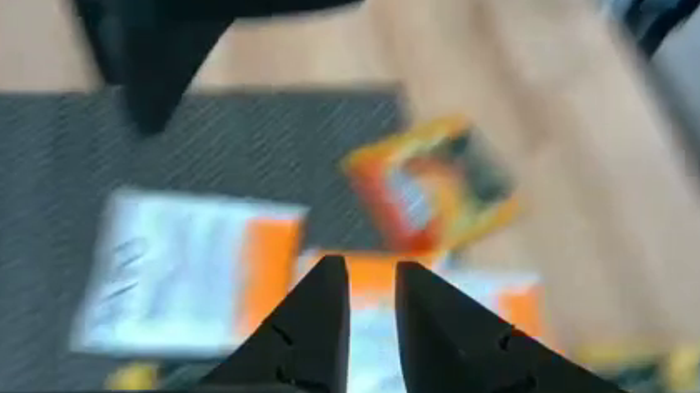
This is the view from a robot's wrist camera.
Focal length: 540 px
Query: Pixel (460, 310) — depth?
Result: 0.083 metres.
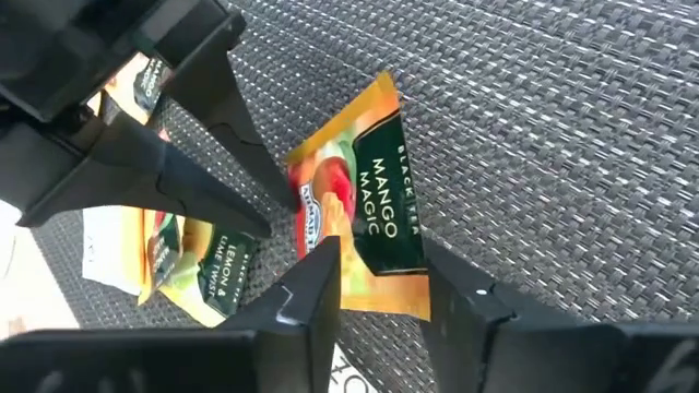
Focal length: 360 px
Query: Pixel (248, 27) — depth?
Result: 0.181 metres.
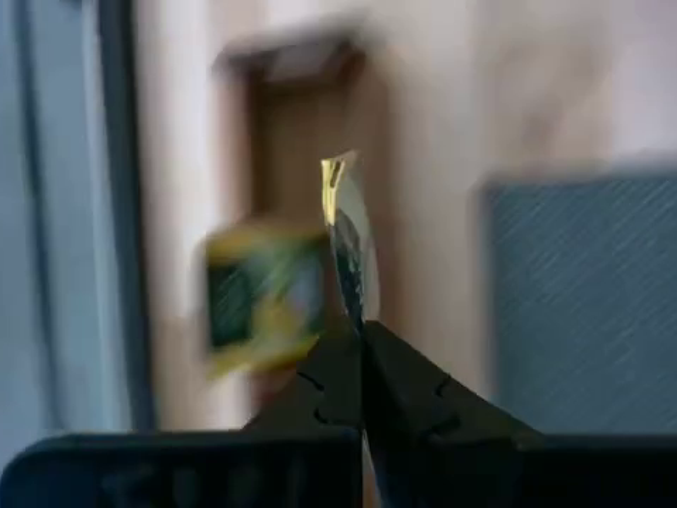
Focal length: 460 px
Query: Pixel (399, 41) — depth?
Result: 0.250 metres.
